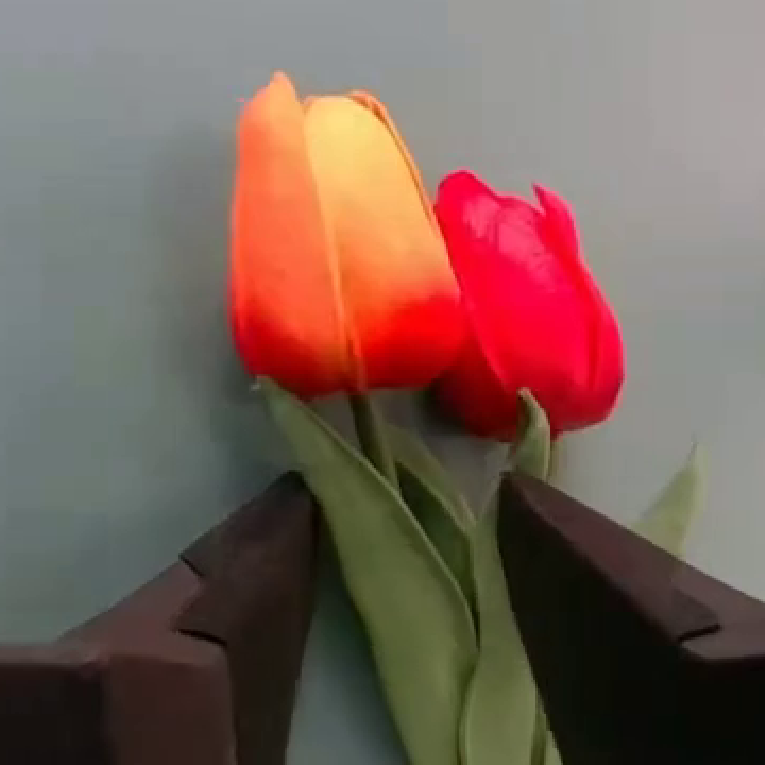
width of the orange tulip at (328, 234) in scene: 2.7 cm
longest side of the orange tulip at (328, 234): 4.0 cm
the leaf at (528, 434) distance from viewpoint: 10.2 cm
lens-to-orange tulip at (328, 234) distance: 8.6 cm
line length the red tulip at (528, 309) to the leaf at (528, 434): 1.8 cm
